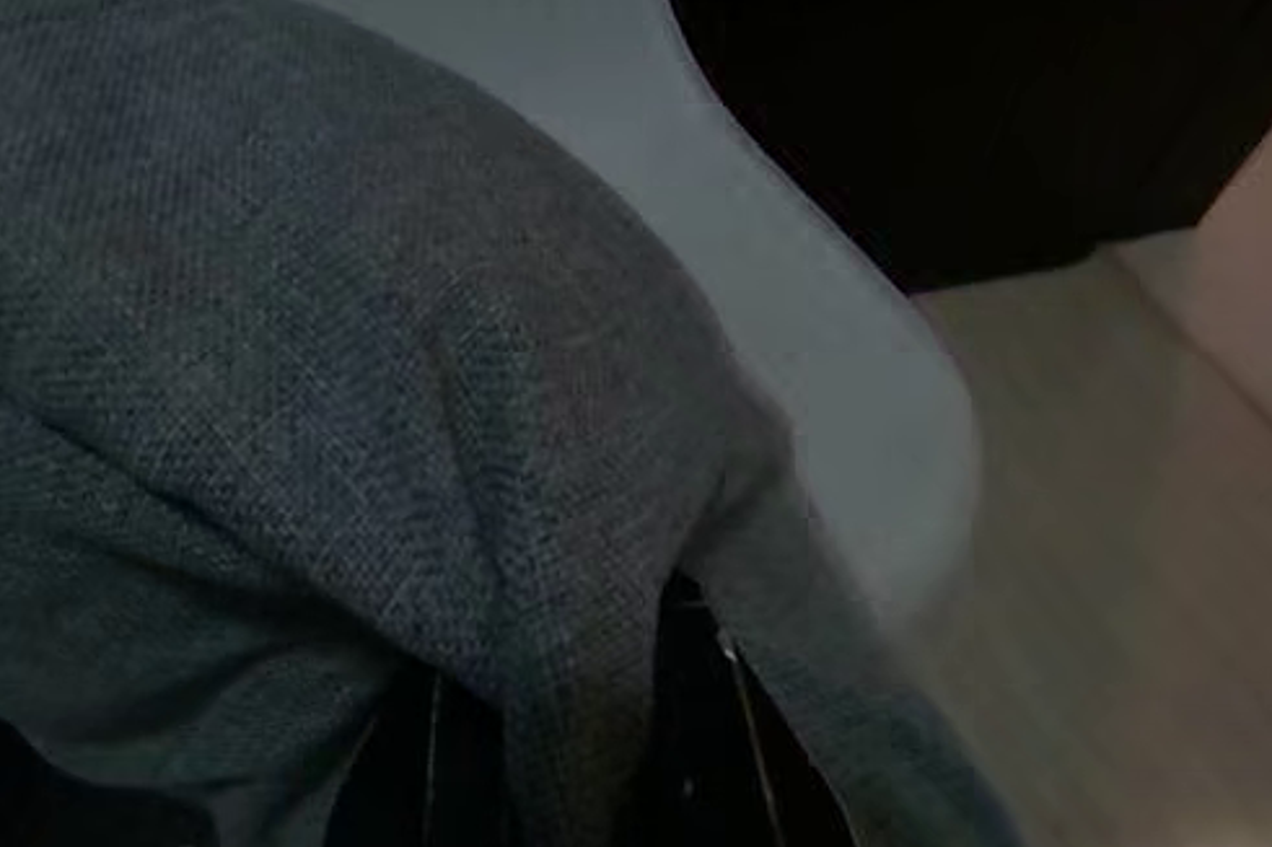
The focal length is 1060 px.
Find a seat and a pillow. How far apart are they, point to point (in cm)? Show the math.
Seat: pixel (791, 293), depth: about 56.7 cm
Pillow: pixel (169, 376), depth: about 8.7 cm
Offset in the image plane: about 20.8 cm
Depth offset = 56.7 - 8.7 = 48.0 cm
Total distance = sqrt(offset in the image plane^2 + depth offset^2) = sqrt(20.8^2 + 48.0^2) = 52.3 cm
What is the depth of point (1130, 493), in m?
0.980
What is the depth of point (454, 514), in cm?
8.1
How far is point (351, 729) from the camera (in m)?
0.101
